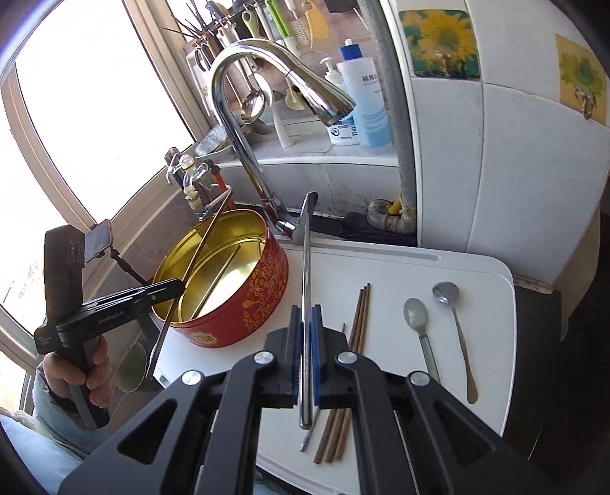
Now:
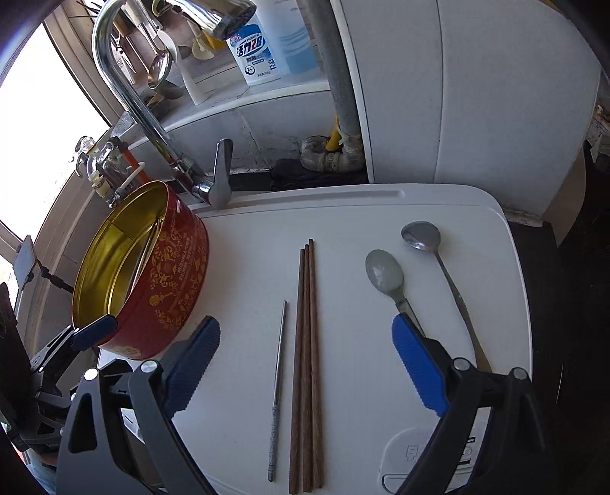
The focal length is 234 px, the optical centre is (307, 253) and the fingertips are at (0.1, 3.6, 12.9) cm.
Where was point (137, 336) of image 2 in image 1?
[220, 328]
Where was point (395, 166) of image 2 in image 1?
[439, 236]
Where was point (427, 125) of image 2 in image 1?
[466, 207]
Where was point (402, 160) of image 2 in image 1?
[444, 232]
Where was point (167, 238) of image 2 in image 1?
[265, 261]
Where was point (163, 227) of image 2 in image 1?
[263, 252]
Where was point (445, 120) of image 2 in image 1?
[479, 204]
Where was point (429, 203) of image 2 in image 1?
[457, 268]
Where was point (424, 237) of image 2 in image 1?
[448, 294]
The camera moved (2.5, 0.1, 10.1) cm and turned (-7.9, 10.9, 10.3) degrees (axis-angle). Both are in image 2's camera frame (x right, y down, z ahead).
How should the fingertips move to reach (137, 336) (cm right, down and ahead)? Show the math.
Match in image 1: (220, 328)
Lens distortion: too large to triangulate
Estimated depth ≈ 19.7 cm
Right of the camera ≈ -19.0 cm
Down from the camera ≈ 9.3 cm
From the fingertips = (right, down, depth) − fingertips = (-19.0, 9.3, 19.7) − (0.1, 3.6, 12.9) = (-19.1, 5.7, 6.8) cm
Between the fingers? no
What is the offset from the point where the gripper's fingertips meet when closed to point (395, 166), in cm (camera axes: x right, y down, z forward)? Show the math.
Match in image 1: (439, 236)
Lens distortion: too large to triangulate
Estimated depth ≈ 27.6 cm
Right of the camera ≈ 11.5 cm
Down from the camera ≈ -11.3 cm
From the fingertips = (right, down, depth) − fingertips = (11.5, -11.3, 27.6) − (0.1, 3.6, 12.9) = (11.4, -14.9, 14.7) cm
Between the fingers? no
